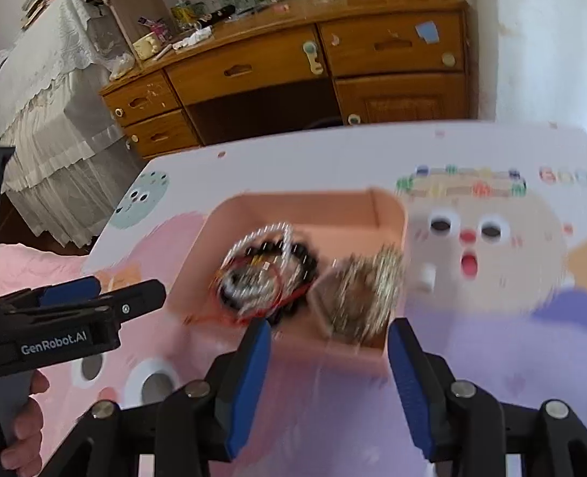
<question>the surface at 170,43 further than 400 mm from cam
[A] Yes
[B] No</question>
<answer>A</answer>
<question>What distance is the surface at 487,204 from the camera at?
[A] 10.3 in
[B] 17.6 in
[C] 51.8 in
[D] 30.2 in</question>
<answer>A</answer>
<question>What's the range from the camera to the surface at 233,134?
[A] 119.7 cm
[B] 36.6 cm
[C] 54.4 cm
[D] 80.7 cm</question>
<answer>A</answer>
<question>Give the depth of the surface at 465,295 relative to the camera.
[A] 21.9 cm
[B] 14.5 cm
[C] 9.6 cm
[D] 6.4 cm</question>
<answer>A</answer>
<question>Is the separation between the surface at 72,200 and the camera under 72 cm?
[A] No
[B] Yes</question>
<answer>A</answer>
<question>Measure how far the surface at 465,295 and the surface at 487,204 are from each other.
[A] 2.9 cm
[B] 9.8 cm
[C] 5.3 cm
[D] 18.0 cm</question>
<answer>B</answer>
